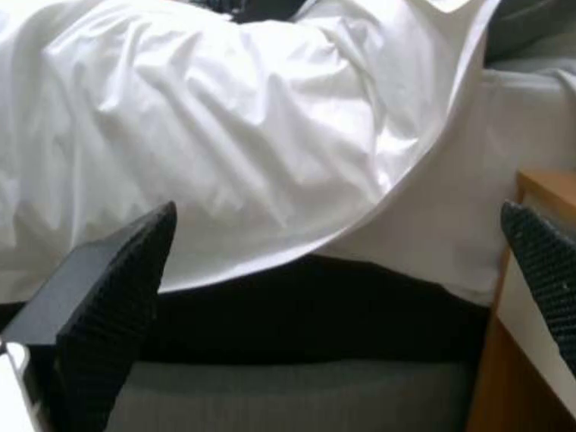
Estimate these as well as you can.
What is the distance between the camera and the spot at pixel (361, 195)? 14.0 in
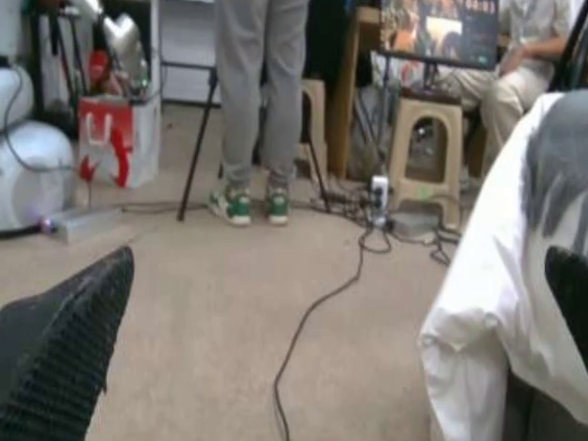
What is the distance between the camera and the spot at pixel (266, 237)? 68.3 in
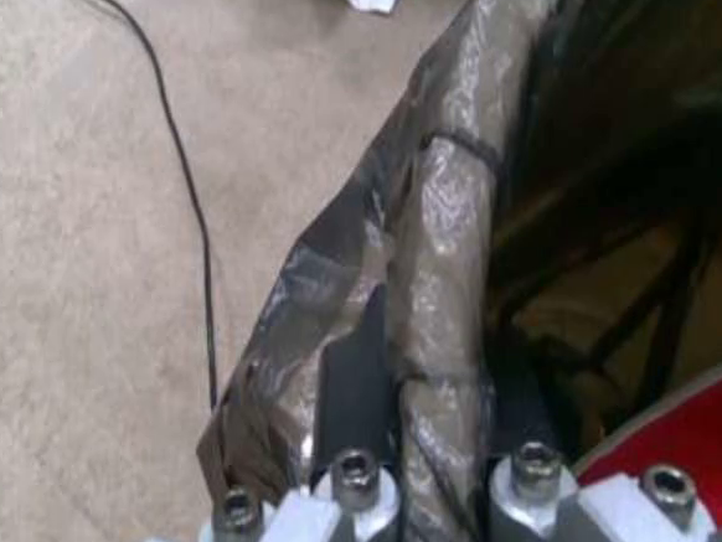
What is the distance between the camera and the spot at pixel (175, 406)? 21.8 in
